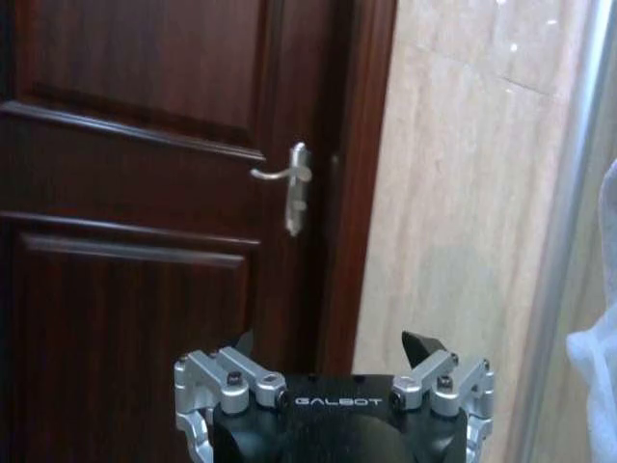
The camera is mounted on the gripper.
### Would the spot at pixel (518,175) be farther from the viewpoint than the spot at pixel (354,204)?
yep

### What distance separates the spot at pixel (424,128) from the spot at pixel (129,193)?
565 millimetres

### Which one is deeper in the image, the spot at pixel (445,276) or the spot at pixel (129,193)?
the spot at pixel (445,276)

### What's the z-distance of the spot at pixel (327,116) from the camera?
637 millimetres

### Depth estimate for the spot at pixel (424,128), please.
616 millimetres

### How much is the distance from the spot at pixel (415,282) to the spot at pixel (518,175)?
306 millimetres

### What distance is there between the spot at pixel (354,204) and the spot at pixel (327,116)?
159 millimetres

